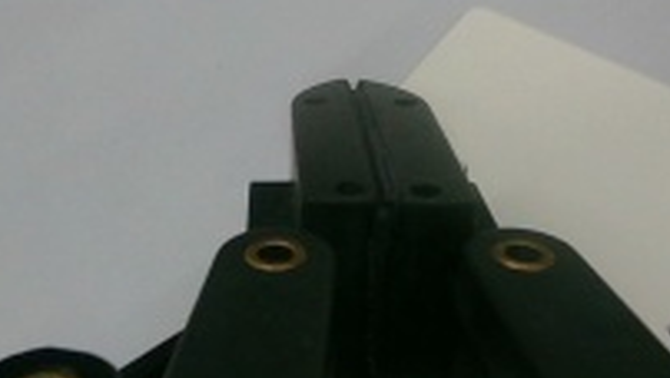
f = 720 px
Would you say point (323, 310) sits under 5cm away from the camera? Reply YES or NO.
NO
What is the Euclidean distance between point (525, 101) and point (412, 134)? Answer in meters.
~0.045m
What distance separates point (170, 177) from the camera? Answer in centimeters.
~17.2cm
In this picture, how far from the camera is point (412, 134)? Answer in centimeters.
~10.1cm
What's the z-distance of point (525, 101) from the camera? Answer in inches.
~5.4in
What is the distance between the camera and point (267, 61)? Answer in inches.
~7.3in
